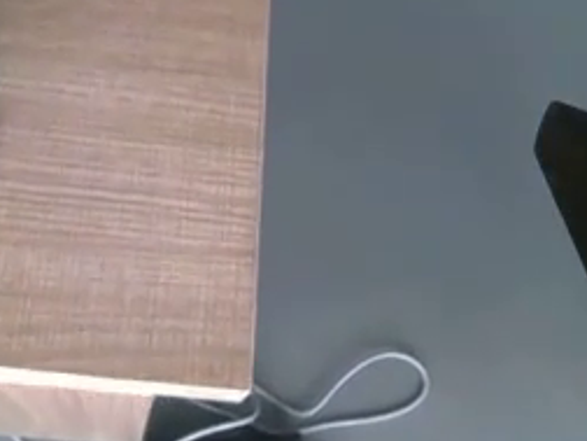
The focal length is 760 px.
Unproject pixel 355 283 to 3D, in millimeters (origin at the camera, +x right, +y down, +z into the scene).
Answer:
(79, 86, 1090)

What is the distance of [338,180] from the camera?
1129 millimetres

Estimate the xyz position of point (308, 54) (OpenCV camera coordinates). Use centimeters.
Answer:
(1.8, -25.9, 117.8)

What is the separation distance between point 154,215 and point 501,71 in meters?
1.020

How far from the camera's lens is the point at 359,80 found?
118.3 centimetres

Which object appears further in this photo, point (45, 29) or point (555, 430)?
point (555, 430)

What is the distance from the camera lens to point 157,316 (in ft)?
1.020

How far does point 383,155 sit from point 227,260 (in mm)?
852

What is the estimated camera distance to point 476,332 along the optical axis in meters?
1.110

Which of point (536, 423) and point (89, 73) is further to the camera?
point (536, 423)

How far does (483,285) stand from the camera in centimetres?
113.3

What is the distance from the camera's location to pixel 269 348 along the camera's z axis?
1036 millimetres

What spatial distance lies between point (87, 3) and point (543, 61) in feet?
3.441

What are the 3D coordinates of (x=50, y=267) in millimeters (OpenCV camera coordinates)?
(-104, 20, 309)

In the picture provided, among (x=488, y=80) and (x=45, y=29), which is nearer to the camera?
(x=45, y=29)

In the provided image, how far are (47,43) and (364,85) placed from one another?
88.1 centimetres

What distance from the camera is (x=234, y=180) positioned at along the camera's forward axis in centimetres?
34.0

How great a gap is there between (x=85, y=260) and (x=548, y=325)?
942 mm

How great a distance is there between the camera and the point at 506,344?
111.5 cm

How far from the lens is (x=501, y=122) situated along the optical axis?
121.5cm

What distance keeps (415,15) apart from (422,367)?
1.816ft
